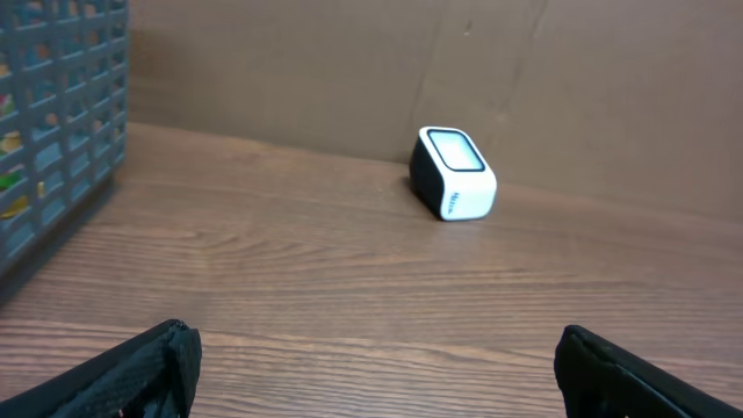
how much do we translate the arm in the plane normal to the approach direction to target the basket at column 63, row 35
[cm] Return JSON. Count left and up as positive.
=> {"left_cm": 20.4, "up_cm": 6.7}
